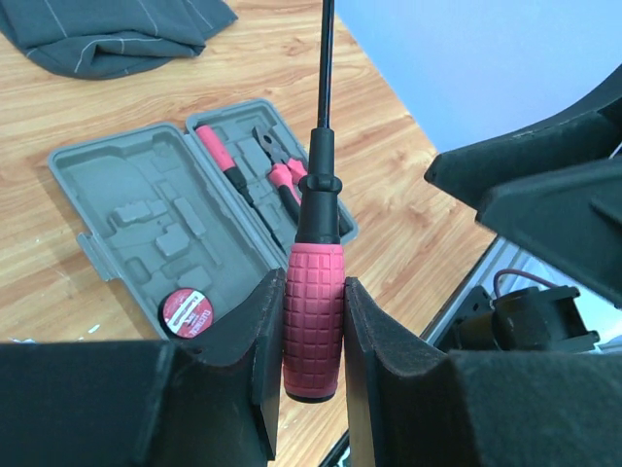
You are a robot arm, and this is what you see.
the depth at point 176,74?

43 cm

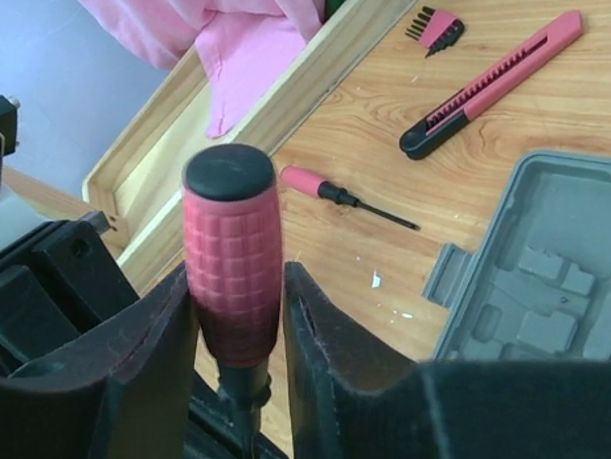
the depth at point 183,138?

70 cm

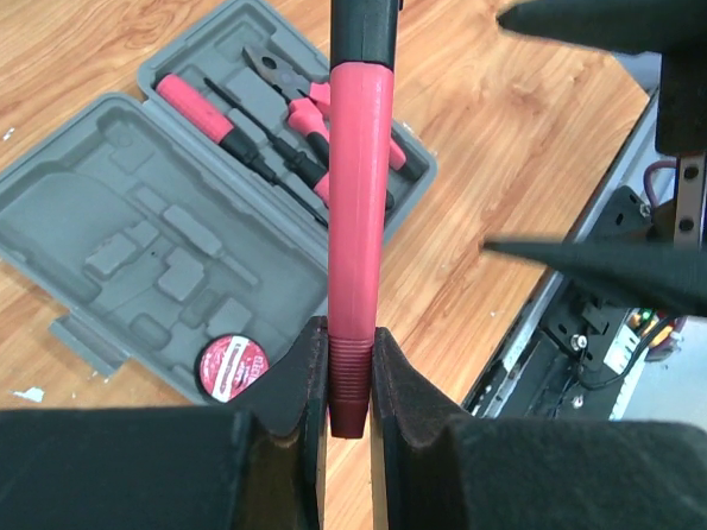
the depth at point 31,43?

30 cm

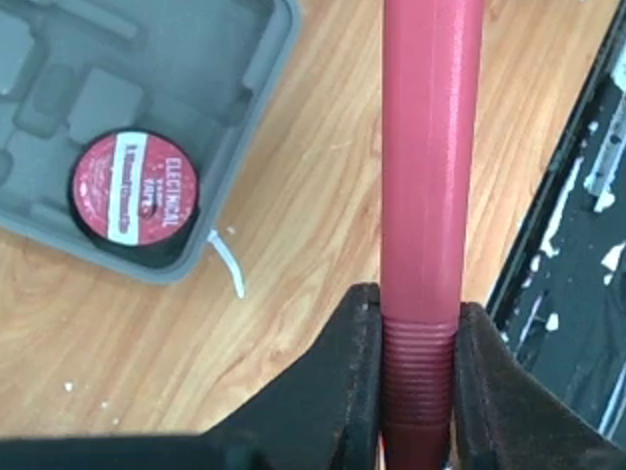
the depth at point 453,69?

11 cm

